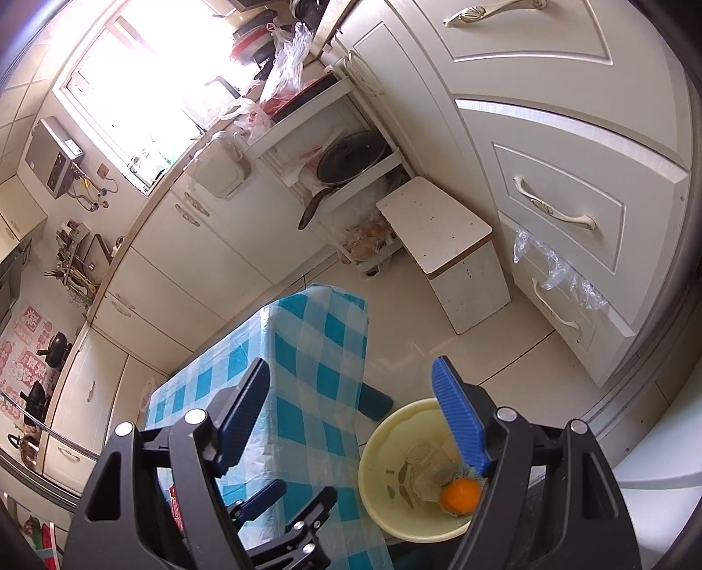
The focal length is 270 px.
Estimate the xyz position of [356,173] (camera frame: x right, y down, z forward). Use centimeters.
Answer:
(1.5, -37.0, 77.2)

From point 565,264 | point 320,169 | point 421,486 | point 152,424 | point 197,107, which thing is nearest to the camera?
point 565,264

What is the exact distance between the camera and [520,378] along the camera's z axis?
0.50 m

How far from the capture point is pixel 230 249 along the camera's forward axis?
1.06 metres

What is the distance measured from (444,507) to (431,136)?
737mm

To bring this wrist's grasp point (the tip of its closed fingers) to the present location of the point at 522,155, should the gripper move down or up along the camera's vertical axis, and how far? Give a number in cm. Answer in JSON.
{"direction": "up", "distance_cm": 20.2}

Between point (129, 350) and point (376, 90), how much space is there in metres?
1.86

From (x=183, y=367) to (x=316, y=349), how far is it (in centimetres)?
146.3

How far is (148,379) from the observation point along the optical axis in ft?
4.29

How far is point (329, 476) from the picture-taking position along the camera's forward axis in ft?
1.02

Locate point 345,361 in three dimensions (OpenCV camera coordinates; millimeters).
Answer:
(-11, 133, 522)

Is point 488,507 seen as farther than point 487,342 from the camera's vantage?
No

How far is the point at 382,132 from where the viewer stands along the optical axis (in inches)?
27.48

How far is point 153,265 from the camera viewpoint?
3.305ft

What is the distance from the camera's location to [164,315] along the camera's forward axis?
119.4 cm

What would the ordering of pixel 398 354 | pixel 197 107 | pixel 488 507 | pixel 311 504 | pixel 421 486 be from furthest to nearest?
1. pixel 197 107
2. pixel 398 354
3. pixel 421 486
4. pixel 311 504
5. pixel 488 507

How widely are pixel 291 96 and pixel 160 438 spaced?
2.656 ft

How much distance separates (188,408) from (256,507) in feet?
1.07

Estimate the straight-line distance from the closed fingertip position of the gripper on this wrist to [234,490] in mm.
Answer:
263

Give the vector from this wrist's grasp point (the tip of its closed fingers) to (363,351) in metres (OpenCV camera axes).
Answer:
(0.024, 0.088, 0.447)

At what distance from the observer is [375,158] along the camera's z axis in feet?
2.47

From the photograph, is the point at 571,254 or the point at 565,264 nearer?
the point at 571,254

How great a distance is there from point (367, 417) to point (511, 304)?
0.48 metres

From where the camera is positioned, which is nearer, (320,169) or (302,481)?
(302,481)

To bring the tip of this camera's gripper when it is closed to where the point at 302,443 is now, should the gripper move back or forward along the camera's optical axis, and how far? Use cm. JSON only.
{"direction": "forward", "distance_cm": 17.8}

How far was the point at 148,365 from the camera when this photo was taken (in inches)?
53.57

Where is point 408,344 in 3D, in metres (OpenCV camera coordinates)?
(0.160, 0.142, 0.742)
